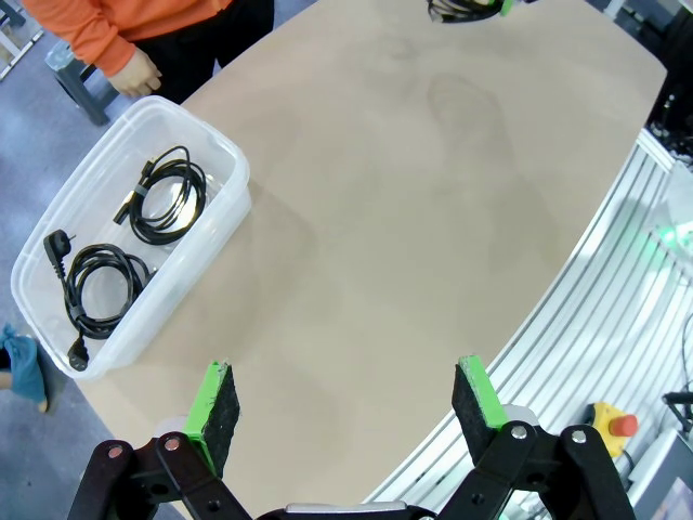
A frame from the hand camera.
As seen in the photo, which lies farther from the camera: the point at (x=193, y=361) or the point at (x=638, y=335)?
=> The point at (x=638, y=335).
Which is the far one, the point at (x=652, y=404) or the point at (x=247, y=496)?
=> The point at (x=652, y=404).
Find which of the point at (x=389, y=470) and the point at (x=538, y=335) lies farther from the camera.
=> The point at (x=538, y=335).
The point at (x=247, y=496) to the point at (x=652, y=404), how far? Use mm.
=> 729 millimetres.
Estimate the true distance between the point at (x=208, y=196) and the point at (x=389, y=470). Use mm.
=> 432 millimetres.
